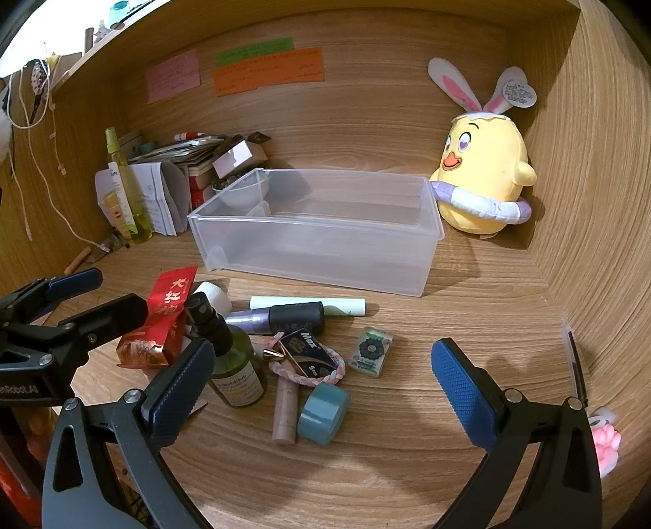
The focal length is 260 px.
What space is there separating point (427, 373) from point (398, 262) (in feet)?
0.326

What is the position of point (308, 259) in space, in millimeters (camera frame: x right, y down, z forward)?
(-17, -5, 251)

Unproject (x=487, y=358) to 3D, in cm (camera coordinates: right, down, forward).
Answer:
(13.9, 7.9, 17.8)

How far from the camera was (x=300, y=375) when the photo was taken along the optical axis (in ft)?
0.555

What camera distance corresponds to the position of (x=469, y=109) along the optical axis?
0.972 feet

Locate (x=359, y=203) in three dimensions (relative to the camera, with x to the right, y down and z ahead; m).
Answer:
(0.049, -0.088, 0.363)

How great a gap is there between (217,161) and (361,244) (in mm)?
313

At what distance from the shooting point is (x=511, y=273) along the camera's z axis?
0.857ft

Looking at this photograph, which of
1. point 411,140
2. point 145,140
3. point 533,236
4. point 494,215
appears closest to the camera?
point 494,215

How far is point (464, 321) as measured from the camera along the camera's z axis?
214mm

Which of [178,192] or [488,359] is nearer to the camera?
[488,359]

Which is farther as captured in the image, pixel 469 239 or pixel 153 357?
pixel 469 239

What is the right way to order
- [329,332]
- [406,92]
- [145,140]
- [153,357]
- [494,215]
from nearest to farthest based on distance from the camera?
[153,357] → [329,332] → [494,215] → [406,92] → [145,140]

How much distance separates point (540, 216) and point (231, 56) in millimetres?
562

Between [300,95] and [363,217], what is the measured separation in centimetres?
23.9

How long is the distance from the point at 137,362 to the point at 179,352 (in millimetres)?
41

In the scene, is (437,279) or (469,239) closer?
(437,279)

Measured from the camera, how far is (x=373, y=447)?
0.135 m

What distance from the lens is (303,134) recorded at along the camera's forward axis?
41.2cm

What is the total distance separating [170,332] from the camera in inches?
6.97

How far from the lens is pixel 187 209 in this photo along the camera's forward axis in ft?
1.284

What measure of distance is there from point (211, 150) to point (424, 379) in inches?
17.60

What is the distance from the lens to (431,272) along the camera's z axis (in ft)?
0.904
